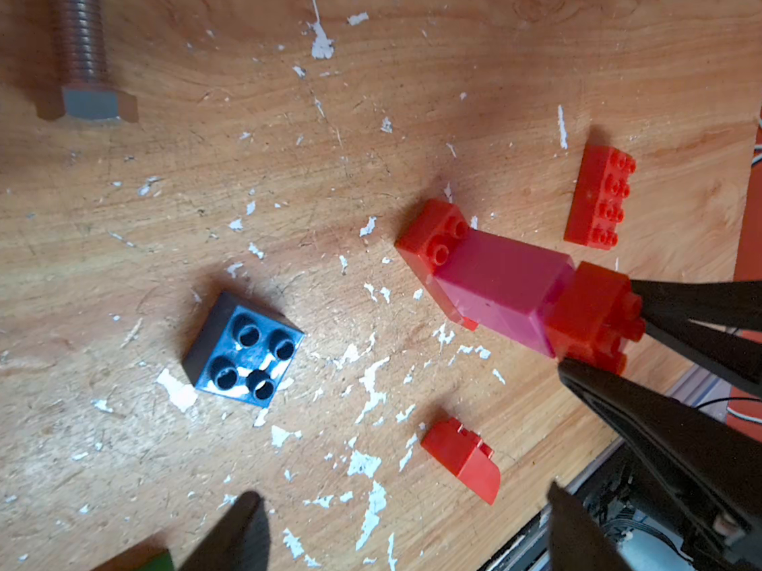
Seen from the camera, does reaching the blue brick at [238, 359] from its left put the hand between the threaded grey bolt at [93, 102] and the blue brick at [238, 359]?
Yes
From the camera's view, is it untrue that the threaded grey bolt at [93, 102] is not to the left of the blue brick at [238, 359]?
Yes
